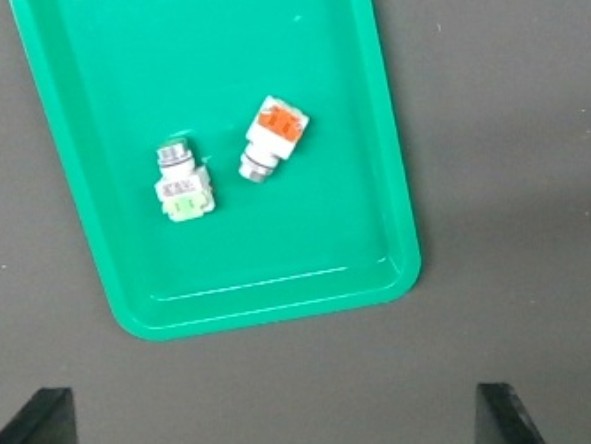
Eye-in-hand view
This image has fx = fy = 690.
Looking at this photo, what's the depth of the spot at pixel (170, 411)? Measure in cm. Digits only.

65.5

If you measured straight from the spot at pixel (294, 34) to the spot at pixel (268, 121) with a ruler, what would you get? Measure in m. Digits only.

0.071

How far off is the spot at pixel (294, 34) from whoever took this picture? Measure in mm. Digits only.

525

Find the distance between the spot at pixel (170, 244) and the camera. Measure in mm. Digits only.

596

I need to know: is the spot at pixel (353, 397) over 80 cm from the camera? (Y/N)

N.

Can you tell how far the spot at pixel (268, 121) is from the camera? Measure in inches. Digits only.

20.7

